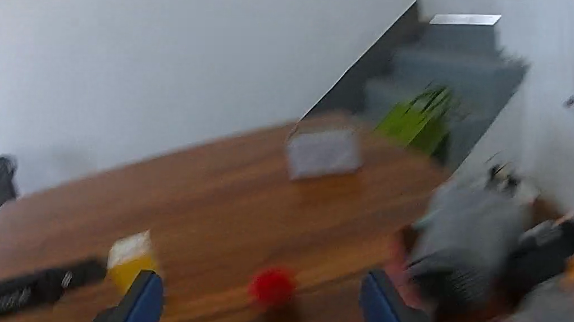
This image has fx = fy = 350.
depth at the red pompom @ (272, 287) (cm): 29
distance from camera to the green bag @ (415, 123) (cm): 116
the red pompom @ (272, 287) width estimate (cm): 4
